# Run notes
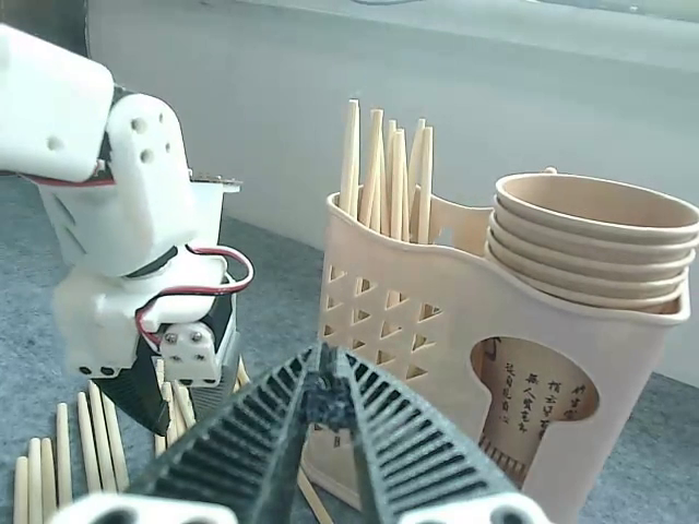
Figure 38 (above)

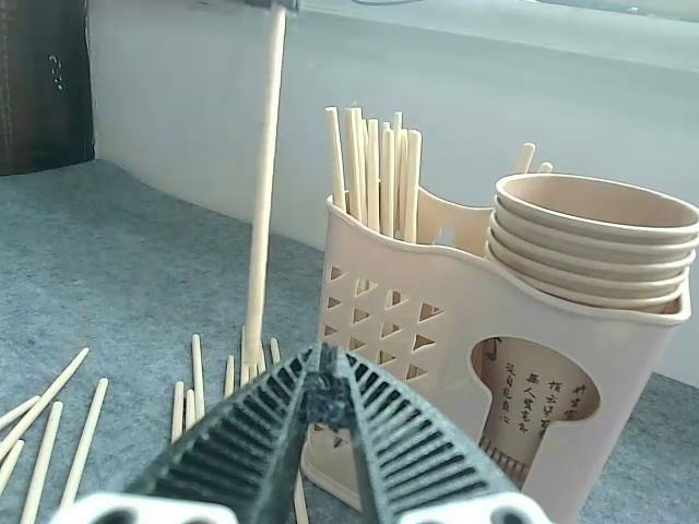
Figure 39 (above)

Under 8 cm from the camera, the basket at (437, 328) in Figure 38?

No.

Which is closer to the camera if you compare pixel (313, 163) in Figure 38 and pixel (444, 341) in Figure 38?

Pixel (444, 341) in Figure 38.

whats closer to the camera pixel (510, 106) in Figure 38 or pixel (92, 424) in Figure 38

Pixel (92, 424) in Figure 38.

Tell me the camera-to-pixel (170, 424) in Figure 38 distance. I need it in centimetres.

About 28.9 cm.

